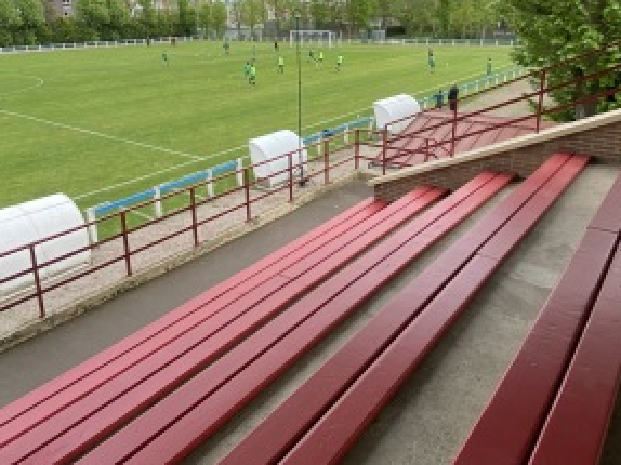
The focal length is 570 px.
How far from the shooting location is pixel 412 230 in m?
6.75

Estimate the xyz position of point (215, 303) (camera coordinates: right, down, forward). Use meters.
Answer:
(-1.17, 0.82, 7.04)

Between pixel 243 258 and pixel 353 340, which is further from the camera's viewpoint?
pixel 243 258

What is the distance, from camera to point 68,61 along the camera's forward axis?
2413 inches

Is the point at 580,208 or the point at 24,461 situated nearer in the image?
the point at 24,461

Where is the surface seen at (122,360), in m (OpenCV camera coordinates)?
(-1.95, 1.27, 6.02)

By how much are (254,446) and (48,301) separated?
26.3ft

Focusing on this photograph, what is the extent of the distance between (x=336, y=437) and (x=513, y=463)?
2.70 ft

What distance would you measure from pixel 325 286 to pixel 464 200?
2.76 metres

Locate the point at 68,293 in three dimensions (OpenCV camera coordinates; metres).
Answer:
(-4.29, 1.00, 10.09)

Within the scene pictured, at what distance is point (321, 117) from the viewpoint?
2854 cm

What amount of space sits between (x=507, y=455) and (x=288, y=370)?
178 centimetres

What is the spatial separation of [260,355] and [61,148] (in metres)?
21.4

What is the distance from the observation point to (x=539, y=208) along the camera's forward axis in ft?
19.0

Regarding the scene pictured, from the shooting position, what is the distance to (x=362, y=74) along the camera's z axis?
145 feet

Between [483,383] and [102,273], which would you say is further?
[102,273]

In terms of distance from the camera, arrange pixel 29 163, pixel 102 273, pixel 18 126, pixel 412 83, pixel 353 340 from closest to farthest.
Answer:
1. pixel 353 340
2. pixel 102 273
3. pixel 29 163
4. pixel 18 126
5. pixel 412 83

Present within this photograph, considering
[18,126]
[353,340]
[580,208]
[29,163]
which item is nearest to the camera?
[353,340]

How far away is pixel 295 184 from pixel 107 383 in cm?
957

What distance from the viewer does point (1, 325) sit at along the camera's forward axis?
30.9ft

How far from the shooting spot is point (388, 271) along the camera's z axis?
17.4 ft

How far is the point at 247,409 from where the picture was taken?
376cm

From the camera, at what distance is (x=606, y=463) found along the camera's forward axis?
264 cm
